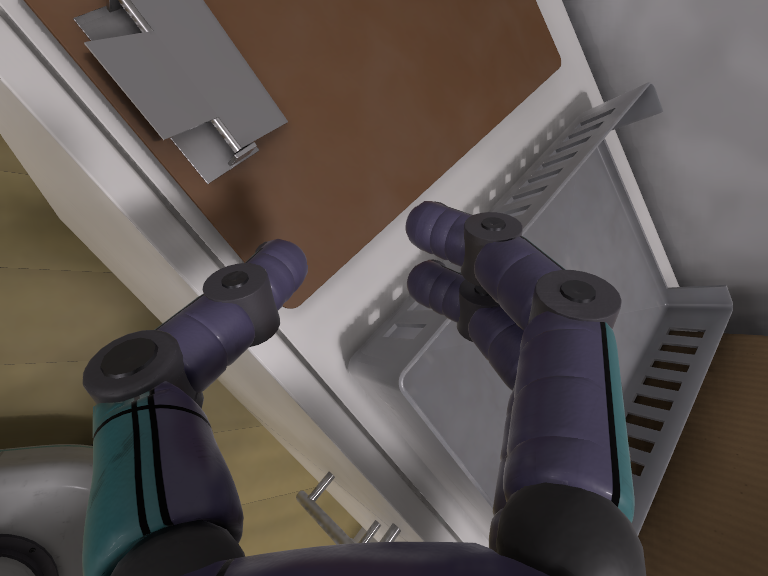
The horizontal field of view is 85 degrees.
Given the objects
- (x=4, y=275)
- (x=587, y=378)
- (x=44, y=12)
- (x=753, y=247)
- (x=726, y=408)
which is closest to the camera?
(x=587, y=378)

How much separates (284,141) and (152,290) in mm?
273

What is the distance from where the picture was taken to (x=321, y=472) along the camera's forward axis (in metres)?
0.601

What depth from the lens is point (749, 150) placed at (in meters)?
0.386

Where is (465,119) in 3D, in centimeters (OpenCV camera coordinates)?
(5.7, -11.7, 29.0)

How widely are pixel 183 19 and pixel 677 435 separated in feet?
1.502

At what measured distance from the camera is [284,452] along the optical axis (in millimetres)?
1054

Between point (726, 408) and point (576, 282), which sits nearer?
point (576, 282)

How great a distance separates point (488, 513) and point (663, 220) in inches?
16.08

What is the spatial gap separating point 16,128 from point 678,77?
0.524 metres

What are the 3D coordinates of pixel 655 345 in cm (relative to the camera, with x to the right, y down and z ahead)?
(29.0, 6.1, 44.5)

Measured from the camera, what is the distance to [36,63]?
0.184 meters

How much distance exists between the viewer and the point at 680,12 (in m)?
0.354

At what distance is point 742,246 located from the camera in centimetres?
44.5

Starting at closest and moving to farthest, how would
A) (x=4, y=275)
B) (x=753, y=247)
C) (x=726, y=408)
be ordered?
(x=726, y=408), (x=753, y=247), (x=4, y=275)

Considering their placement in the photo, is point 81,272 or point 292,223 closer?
point 292,223

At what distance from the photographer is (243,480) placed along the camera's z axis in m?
0.998

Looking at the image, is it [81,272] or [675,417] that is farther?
[81,272]

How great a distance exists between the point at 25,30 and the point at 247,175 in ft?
0.351

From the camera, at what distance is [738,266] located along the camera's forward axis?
46.1 cm

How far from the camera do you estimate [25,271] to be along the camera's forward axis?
0.791 m

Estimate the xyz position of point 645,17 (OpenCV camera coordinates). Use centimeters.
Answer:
(23.3, -24.1, 37.2)

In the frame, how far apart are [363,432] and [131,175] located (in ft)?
0.663
